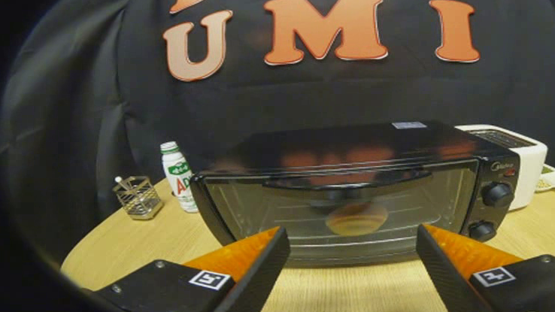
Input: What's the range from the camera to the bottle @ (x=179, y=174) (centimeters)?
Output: 47.7 cm.
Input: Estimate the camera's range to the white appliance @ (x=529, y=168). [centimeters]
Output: 20.3 cm.
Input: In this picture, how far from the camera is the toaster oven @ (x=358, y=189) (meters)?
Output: 0.186 m.
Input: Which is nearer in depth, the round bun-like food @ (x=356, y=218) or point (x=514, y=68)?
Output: The round bun-like food @ (x=356, y=218).
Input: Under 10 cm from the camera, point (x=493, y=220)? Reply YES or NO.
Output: NO.
